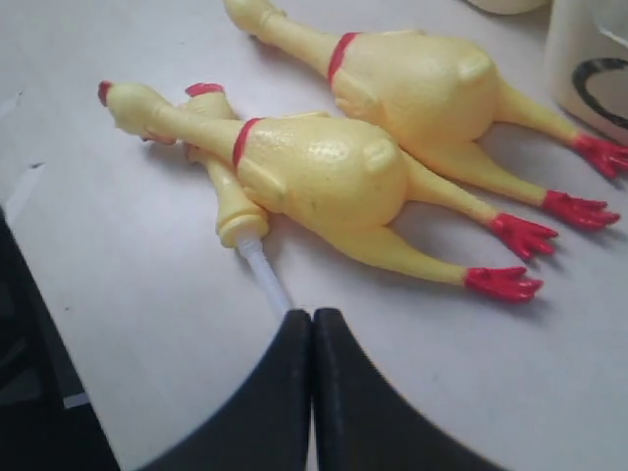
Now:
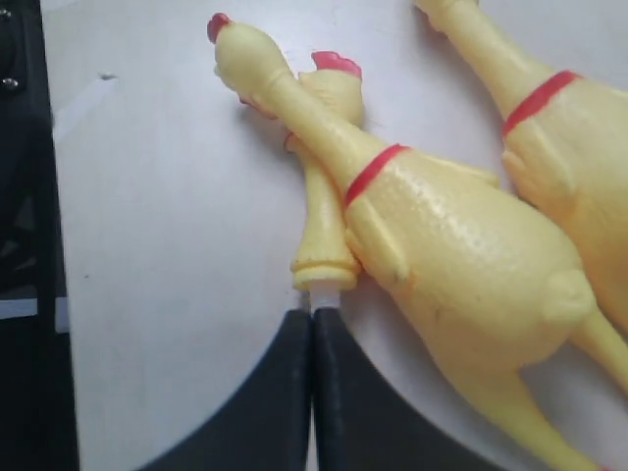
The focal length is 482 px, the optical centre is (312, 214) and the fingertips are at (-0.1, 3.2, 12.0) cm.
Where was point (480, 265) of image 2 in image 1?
[322, 158]
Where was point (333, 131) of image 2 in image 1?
[208, 126]
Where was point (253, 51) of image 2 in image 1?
[134, 96]
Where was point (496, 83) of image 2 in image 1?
[312, 58]
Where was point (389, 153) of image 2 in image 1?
[249, 124]
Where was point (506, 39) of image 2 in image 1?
[307, 28]
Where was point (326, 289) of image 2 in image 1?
[246, 236]
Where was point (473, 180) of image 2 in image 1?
[308, 117]
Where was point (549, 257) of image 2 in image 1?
[362, 137]
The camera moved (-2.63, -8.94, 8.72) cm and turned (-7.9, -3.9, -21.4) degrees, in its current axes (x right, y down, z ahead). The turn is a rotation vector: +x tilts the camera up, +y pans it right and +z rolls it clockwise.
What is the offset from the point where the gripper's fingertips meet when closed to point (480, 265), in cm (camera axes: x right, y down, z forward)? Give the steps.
Match in image 1: (322, 158)
Lens distortion: small
With the camera's turn undone = (322, 158) rotated by (7.9, 3.9, 21.4) degrees = (388, 104)
Parallax in y = 104 - 265 = -161 px
Pixels from centre = 104 - 214 = -110 px
Depth = (focal length × move down - pixels from centre × move ahead) / parallax = (482 × (-8.94) - (-110) × 8.72) / (-161) = (-4309.08 - (-959.2)) / (-161) = -3349.88 / (-161) = 20.8 cm
Right of the camera = (x - centre x) × depth / focal length = (480 - 312) × 20.8 / 482 = 7.2 cm
Down from the camera = (y - centre y) × depth / focal length = (265 - 214) × 20.8 / 482 = 2.2 cm
Offset = (right, down, depth) - fingertips = (7.2, 2.2, 20.8) - (-0.1, 3.2, 12.0) = (7.3, -1.0, 8.8) cm
Would the fingertips close on that exact spot? no
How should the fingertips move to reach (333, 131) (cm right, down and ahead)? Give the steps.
Match in image 1: (208, 126)
Lens distortion: small
With the camera's turn undone = (208, 126) rotated by (7.9, 3.9, 21.4) degrees = (290, 31)
Parallax in y = 31 - 131 = -100 px
Pixels from centre = 31 - 214 = -183 px
Depth = (focal length × move down - pixels from centre × move ahead) / parallax = (482 × (-8.94) - (-183) × 8.72) / (-100) = (-4309.08 - (-1595.76)) / (-100) = -2713.32 / (-100) = 27.1 cm
Right of the camera = (x - centre x) × depth / focal length = (333 - 312) × 27.1 / 482 = 1.2 cm
Down from the camera = (y - centre y) × depth / focal length = (131 - 214) × 27.1 / 482 = -4.7 cm
Offset = (right, down, depth) - fingertips = (1.2, -4.7, 27.1) - (-0.1, 3.2, 12.0) = (1.3, -7.9, 15.1) cm
Would the fingertips close on that exact spot? no
